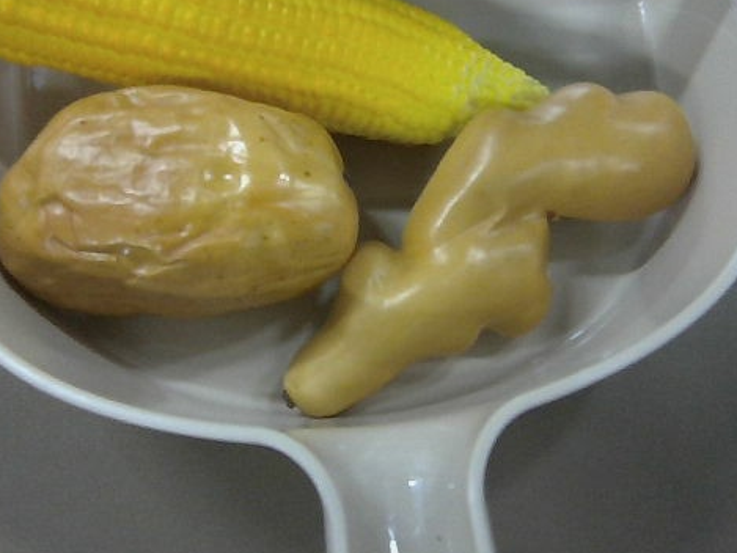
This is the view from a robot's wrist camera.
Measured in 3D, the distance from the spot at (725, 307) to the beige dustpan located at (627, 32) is 3.8 inches.
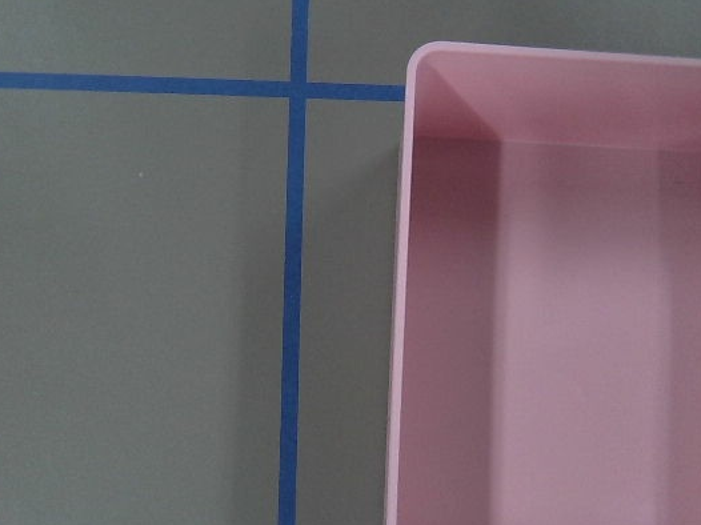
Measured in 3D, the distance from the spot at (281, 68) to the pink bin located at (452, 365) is 8.1 inches.
